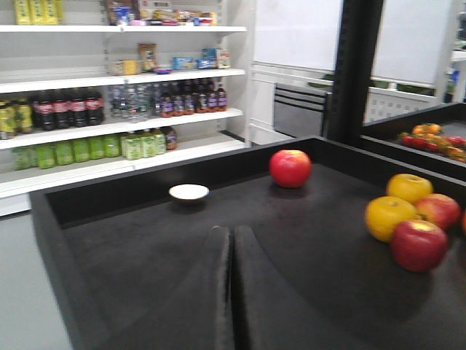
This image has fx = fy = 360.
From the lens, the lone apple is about 83 cm away.
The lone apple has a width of 10 cm.
